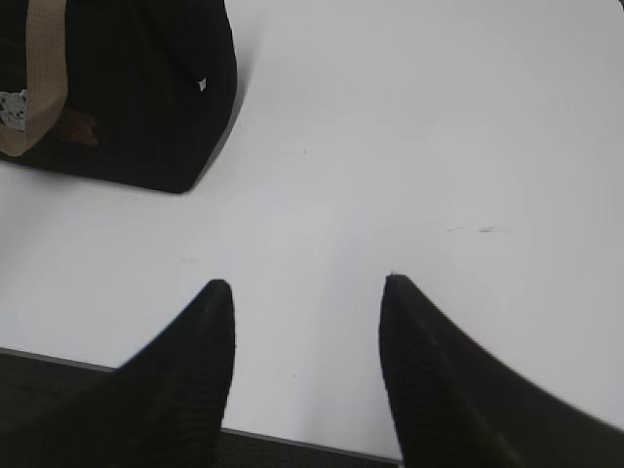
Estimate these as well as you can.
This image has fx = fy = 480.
(1) Tell which is farther away: the spot at pixel column 478, row 406 or the bag at column 147, row 97.
Solution: bag at column 147, row 97
(2) Which has the lower depth value, the spot at pixel column 222, row 226 or the spot at pixel column 42, row 368?
Solution: spot at pixel column 42, row 368
(3) Measure the spot at pixel column 478, row 406 to the bag at column 147, row 97, straight line. Give it in centimeters.
Solution: 34
(4) the camera and the spot at pixel column 171, row 339 less than 19 cm apart? True or false?
Solution: true
(5) How far is it from the spot at pixel column 542, row 251 over to the spot at pixel column 171, row 339 in centimeters?
Solution: 35
(6) Give the range difference of the spot at pixel column 175, row 250 relative to the spot at pixel column 456, row 423. Give it in centimeters.
Solution: 31
(7) Depth estimate for the spot at pixel column 542, row 251, please. Give it in centimeters.
Solution: 37
(8) Using depth, how far is the spot at pixel column 456, row 423 from the spot at pixel column 42, row 368 in centimeters?
Solution: 34
